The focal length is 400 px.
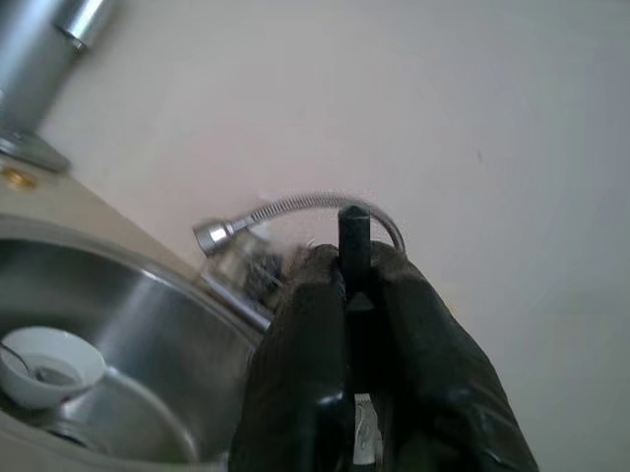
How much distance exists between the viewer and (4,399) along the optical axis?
439 millimetres

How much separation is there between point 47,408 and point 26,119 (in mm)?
634

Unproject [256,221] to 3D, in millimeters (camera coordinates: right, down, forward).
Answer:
(-69, -8, 458)

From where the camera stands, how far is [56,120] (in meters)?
0.858

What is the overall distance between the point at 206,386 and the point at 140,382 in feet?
0.331

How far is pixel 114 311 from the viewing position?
1.832 feet

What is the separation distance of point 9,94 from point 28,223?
0.445m

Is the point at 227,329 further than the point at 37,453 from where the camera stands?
Yes

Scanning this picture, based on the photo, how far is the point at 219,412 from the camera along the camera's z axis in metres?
0.517

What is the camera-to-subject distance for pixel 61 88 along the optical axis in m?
0.862

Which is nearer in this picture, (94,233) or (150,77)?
(94,233)

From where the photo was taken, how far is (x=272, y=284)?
60.2cm

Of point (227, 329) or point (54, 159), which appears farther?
point (54, 159)

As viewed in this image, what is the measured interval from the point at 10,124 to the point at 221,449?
752 mm

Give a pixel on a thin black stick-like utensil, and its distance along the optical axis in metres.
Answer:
(353, 246), 0.084 metres

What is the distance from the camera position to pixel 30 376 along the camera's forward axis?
0.462m

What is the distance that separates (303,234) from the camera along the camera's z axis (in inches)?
26.09

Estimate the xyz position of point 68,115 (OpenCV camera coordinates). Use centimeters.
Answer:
(-53.3, -24.3, 85.2)
